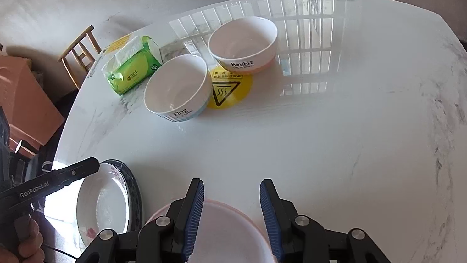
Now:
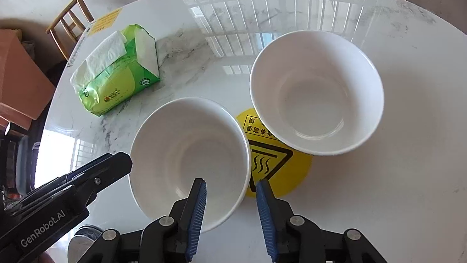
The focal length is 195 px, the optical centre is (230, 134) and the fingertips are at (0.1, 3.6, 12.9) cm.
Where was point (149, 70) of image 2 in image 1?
[157, 59]
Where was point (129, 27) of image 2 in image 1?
[143, 37]
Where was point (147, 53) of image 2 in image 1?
[155, 51]
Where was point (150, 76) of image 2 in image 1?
[157, 63]
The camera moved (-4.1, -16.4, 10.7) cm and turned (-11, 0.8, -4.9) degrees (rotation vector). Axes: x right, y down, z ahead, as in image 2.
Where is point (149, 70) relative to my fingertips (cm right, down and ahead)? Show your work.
Same point in image 1: (157, 59)
Lens distortion: too large to triangulate
Estimated depth ~ 23.5 cm
Right of the camera ~ -10.9 cm
Down from the camera ~ -8.6 cm
From the fingertips = (right, down, depth) - fingertips = (-10.9, -8.6, 23.5) - (0.1, 3.6, 12.9) = (-11.0, -12.2, 10.6) cm
Between the fingers? no
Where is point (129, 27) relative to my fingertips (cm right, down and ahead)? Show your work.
Same point in image 1: (143, 37)
Lens distortion: too large to triangulate
Estimated depth ~ 23.0 cm
Right of the camera ~ -15.2 cm
Down from the camera ~ -16.1 cm
From the fingertips = (right, down, depth) - fingertips = (-15.2, -16.1, 23.0) - (0.1, 3.6, 12.9) = (-15.3, -19.7, 10.1) cm
Between the fingers? no
